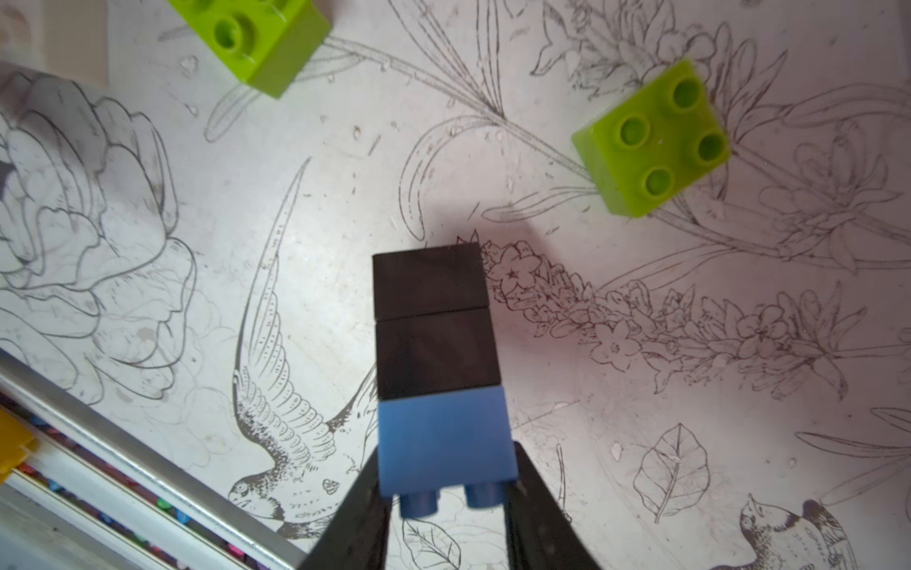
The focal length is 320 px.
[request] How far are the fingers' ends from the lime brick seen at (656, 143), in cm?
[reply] roughly 10.8 cm
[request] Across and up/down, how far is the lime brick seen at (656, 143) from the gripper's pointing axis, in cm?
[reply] 6.2 cm to the right, then 7.9 cm up
